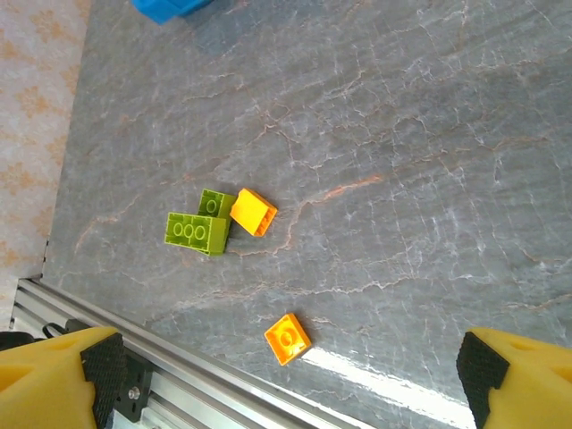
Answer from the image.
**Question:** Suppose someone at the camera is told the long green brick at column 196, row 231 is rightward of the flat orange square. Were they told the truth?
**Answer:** No

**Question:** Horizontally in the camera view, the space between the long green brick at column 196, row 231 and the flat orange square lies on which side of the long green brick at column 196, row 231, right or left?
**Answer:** Right

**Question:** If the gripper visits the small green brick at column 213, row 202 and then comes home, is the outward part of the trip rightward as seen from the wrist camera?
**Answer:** No

